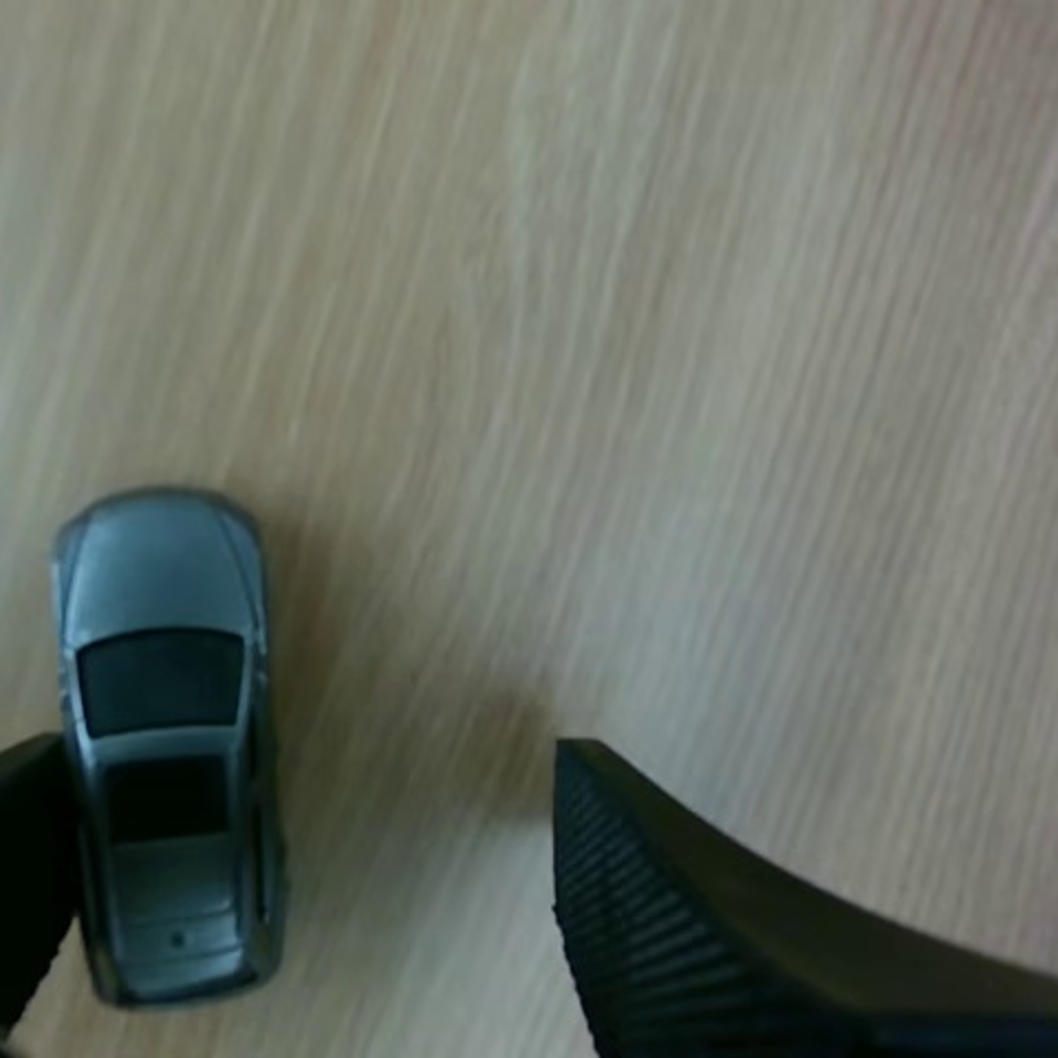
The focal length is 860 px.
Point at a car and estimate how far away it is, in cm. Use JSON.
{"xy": [157, 567], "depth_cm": 10.5}
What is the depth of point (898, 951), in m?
0.063
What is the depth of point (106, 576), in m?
0.105
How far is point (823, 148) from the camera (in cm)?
11.9
